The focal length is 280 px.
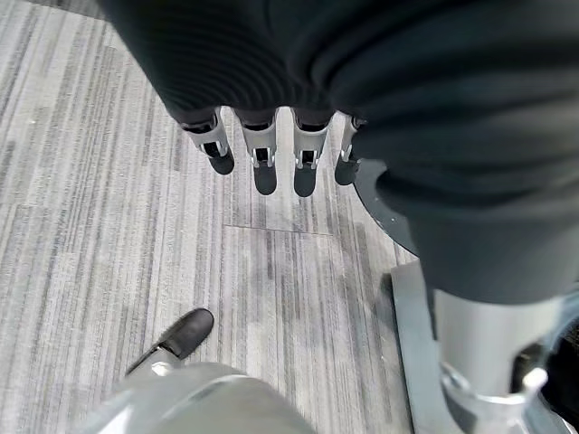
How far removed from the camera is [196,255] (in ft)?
1.977

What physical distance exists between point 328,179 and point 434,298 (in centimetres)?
72.5

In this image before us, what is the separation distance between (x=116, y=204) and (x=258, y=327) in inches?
15.24

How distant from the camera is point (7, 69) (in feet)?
1.879

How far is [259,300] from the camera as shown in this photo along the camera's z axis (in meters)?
0.620

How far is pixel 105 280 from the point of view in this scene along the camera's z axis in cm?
52.8

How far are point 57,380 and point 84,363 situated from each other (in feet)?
0.140

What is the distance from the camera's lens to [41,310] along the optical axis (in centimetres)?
48.0

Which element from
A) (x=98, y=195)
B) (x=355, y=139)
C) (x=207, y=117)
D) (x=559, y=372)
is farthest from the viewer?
(x=98, y=195)

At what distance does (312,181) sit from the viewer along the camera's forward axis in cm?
18.0

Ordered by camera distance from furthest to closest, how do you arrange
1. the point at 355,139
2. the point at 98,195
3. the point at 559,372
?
1. the point at 98,195
2. the point at 559,372
3. the point at 355,139

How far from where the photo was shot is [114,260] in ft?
1.785

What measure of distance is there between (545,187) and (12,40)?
37.49 inches

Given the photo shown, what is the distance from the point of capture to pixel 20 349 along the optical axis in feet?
1.494

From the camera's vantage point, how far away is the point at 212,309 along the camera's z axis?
1.904 ft

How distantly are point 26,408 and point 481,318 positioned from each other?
0.645m

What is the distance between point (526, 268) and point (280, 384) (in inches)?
24.05

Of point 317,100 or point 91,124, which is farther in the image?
point 91,124

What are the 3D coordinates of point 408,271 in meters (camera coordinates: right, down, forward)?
(0.266, 0.091, 0.673)

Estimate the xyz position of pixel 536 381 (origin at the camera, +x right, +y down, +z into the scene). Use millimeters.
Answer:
(88, 54, 103)

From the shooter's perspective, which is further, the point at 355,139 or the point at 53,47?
the point at 53,47

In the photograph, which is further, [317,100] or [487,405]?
[487,405]

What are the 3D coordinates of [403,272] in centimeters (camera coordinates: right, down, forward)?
(25.9, 9.5, 68.8)
